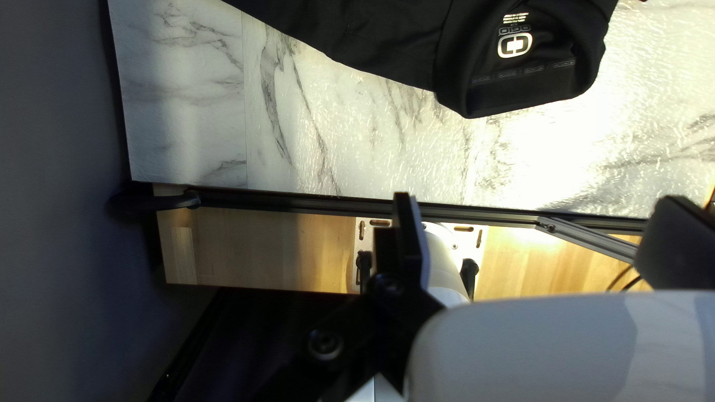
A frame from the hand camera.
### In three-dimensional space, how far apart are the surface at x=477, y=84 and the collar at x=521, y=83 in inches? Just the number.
2.1

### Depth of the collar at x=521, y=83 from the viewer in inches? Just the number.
19.0

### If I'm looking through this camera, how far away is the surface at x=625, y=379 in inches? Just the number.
2.4

